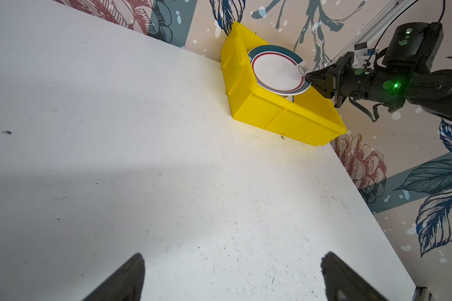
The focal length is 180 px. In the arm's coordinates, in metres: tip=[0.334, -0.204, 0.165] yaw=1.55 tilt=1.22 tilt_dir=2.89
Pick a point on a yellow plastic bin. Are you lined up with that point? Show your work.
Yellow plastic bin: at (306, 120)
Where the gripper would land if lowered vertically: (154, 291)
Gap right in the image ≈ 0.266 m
Gap up in the image ≈ 0.337 m
Image right, in the arm's axes = (cos(yaw), sin(yaw)) = (cos(1.55), sin(1.55)) = (0.021, 1.000)
Image up, in the arm's axes = (-sin(yaw), cos(yaw)) = (-1.000, 0.021)
Move = gap right × image right + gap up × image up = 0.266 × (0.021, 1.000) + 0.337 × (-1.000, 0.021) = (-0.331, 0.273) m
New position = tip + move = (0.334, -0.204) + (-0.331, 0.273) = (0.003, 0.069) m
Length of the move = √((-0.331)² + 0.273²) = 0.429 m
Lined up (within 0.02 m)? 0.429 ≥ 0.02, so no
